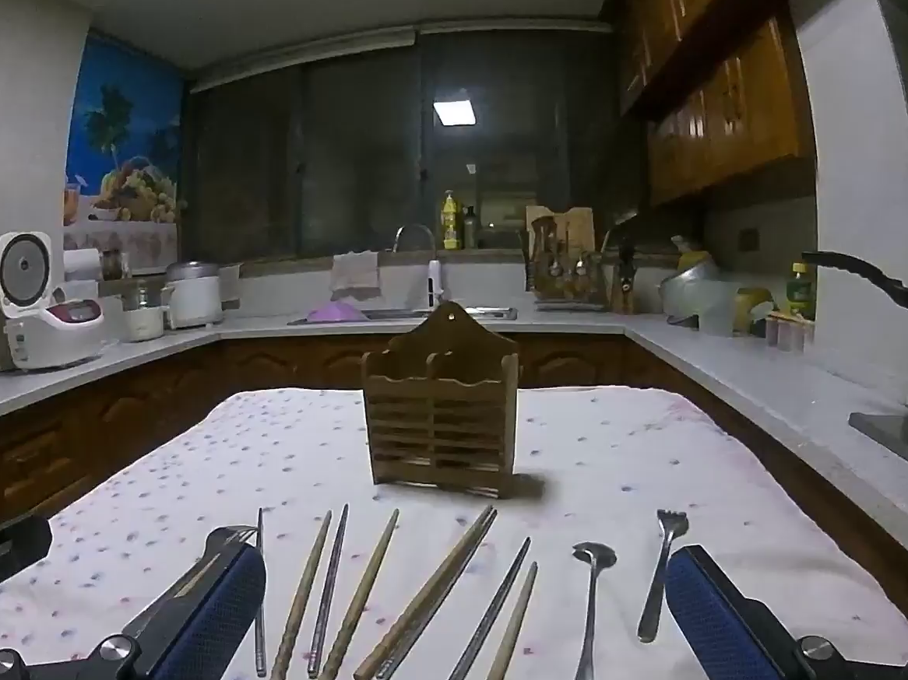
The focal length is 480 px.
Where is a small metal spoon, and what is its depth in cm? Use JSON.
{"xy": [588, 629], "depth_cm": 27.8}
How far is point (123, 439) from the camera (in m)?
1.121
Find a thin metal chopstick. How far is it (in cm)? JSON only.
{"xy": [262, 637], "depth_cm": 26.6}
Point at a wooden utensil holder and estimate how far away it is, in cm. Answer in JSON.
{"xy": [442, 418], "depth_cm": 46.3}
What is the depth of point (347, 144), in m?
2.053
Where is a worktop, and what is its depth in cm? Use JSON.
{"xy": [610, 434], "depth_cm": 62.0}
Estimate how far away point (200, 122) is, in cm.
204.3
